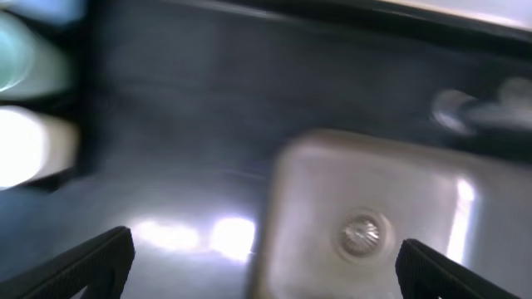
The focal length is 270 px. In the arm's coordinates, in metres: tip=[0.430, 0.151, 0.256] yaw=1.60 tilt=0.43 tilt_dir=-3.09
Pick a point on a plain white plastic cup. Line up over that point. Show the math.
Plain white plastic cup: at (39, 138)
Spot straight below the gripper: (268, 167)
Gap right in the image ≈ -0.215 m
Gap up in the image ≈ 0.031 m
Image right, in the arm's axes = (cos(yaw), sin(yaw)) = (cos(1.60), sin(1.60)) = (-0.029, 1.000)
Image up, in the arm's axes = (-sin(yaw), cos(yaw)) = (-1.000, -0.029)
Move = gap right × image right + gap up × image up = -0.215 × (-0.029, 1.000) + 0.031 × (-1.000, -0.029) = (-0.025, -0.216) m
Target = tip + move = (0.430, 0.151) + (-0.025, -0.216) = (0.405, -0.065) m
Distance to move = √((-0.025)² + (-0.216)²) = 0.217 m
Lined up to begin with (within 0.02 m)? 0.217 ≥ 0.02, so no
